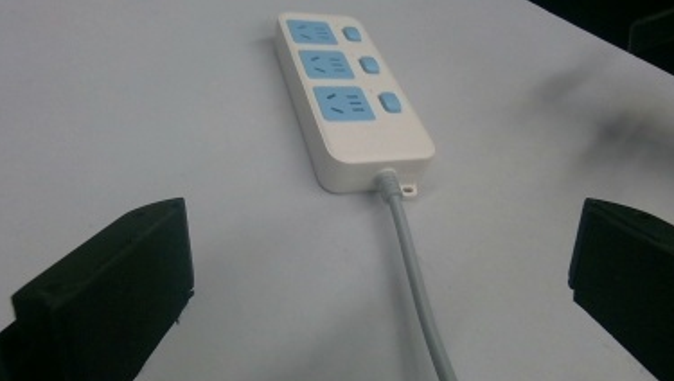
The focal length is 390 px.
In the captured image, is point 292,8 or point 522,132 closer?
point 522,132

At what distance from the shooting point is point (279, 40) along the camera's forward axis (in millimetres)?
300

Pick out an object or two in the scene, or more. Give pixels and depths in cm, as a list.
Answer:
- strip (353, 96): 25.5 cm

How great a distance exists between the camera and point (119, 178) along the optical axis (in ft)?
0.699

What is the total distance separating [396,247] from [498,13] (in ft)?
1.286

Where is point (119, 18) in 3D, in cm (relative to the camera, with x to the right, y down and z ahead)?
(-16.9, -13.4, 30.4)

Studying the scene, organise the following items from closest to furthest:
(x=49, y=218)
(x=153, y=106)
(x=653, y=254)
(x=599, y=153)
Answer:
(x=653, y=254) < (x=49, y=218) < (x=153, y=106) < (x=599, y=153)

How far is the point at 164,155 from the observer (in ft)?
0.754

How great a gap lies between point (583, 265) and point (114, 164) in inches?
8.86

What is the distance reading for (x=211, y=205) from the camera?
0.215 metres

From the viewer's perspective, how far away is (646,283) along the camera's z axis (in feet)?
0.227

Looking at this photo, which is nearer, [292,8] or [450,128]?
[450,128]

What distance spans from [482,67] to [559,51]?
0.136 metres

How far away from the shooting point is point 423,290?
0.195 m

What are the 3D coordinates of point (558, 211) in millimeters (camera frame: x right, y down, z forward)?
(155, 15, 270)

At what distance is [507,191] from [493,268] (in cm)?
7.0

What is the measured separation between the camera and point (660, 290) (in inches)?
2.63

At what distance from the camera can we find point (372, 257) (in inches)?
8.43
